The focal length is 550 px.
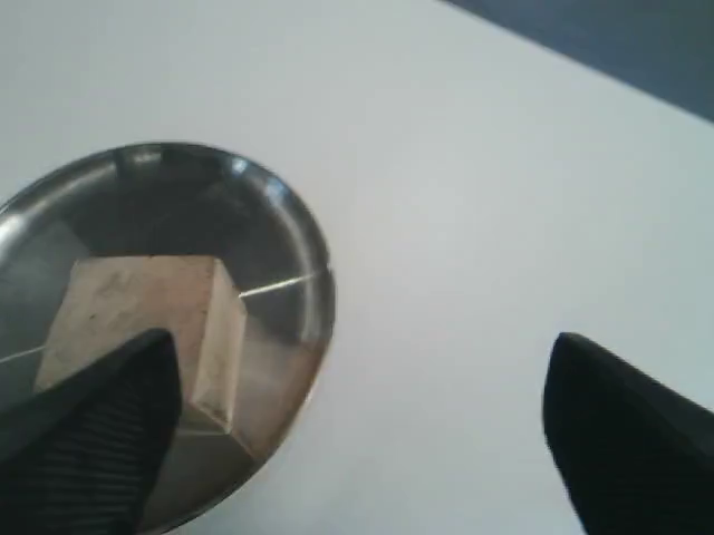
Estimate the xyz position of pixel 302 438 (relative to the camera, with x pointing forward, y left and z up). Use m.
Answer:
(0.325, 0.031, -0.114)

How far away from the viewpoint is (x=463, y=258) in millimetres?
375

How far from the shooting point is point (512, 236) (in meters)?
0.381

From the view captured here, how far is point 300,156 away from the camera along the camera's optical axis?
0.414 meters

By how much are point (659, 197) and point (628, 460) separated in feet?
1.190

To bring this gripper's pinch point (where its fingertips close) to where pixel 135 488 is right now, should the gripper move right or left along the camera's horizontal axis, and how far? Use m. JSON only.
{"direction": "left", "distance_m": 0.035}

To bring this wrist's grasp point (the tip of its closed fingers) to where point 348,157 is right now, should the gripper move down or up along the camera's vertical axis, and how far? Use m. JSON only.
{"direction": "up", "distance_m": 0.100}

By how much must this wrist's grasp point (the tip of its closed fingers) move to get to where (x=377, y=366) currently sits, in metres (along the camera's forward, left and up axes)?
(0.222, -0.012, -0.041)

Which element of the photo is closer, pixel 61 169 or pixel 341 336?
pixel 341 336

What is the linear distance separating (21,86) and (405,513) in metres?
0.435

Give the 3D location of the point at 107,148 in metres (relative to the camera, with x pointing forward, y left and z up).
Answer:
(0.421, 0.189, 0.074)

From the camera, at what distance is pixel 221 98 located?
1.442 ft

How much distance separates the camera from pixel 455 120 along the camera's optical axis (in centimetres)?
42.5

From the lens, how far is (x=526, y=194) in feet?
1.295

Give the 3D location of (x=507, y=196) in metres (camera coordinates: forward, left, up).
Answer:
(0.394, -0.108, 0.035)

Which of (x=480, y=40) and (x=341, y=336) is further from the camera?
(x=480, y=40)

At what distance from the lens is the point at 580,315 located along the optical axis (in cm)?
35.4

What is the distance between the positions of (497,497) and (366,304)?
135mm

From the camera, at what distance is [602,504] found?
0.085 meters

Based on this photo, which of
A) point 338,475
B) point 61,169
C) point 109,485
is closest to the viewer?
point 109,485

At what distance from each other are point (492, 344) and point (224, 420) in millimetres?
169

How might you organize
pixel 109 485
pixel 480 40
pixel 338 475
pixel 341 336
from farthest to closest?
pixel 480 40 > pixel 341 336 > pixel 338 475 > pixel 109 485

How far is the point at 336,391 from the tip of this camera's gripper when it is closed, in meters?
0.223

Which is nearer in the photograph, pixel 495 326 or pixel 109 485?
pixel 109 485

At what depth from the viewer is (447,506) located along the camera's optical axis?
0.309 metres

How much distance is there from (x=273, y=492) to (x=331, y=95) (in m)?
0.289
